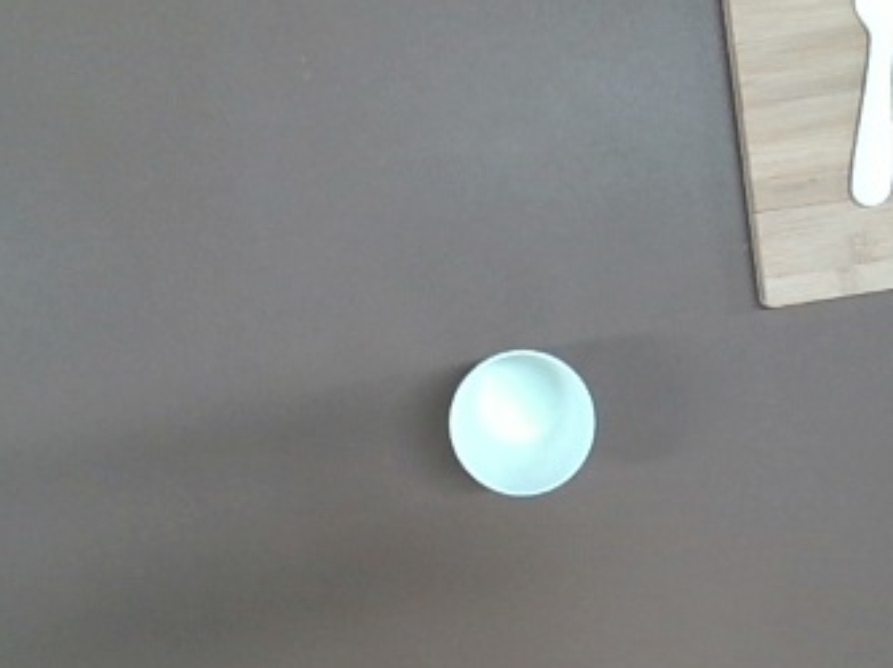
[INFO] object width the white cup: 8.1 centimeters.
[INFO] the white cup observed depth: 60.1 centimeters.
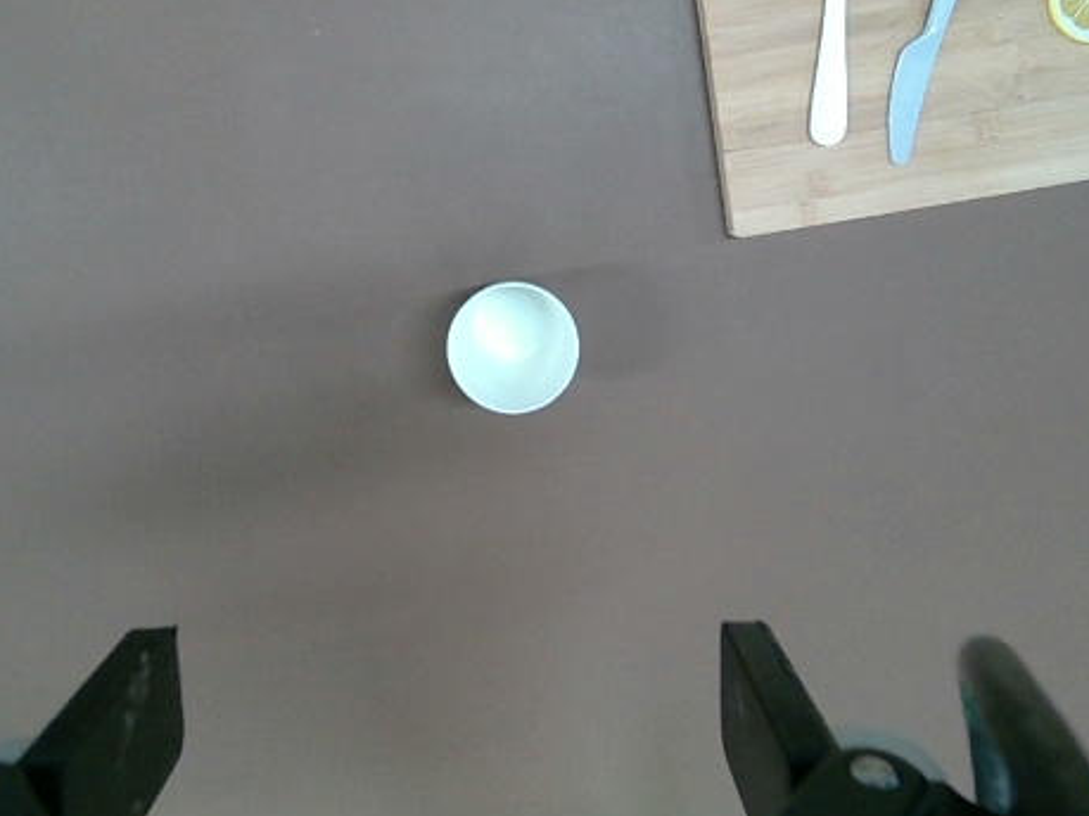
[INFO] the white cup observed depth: 58.8 centimeters.
